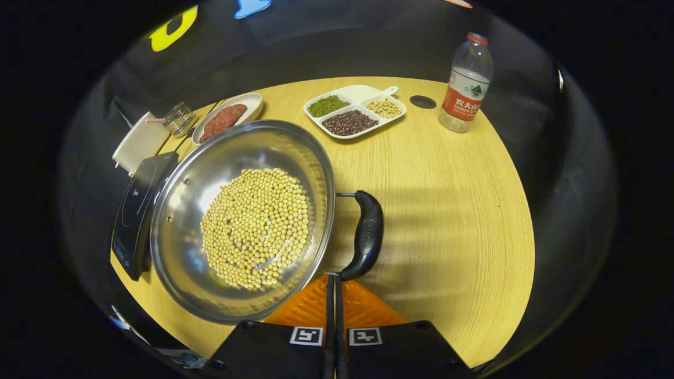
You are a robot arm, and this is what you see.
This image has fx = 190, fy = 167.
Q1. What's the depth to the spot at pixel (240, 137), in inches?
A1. Around 9.2 in.

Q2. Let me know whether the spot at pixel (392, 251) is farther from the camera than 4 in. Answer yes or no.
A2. Yes

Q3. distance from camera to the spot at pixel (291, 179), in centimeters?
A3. Looks like 23.1 cm.

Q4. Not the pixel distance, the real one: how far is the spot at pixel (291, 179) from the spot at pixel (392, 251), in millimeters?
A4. Somewhere around 155 mm.

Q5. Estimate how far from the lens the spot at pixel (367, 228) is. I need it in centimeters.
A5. The spot at pixel (367, 228) sits about 12.4 cm away.

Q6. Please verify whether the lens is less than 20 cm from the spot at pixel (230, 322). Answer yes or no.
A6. Yes

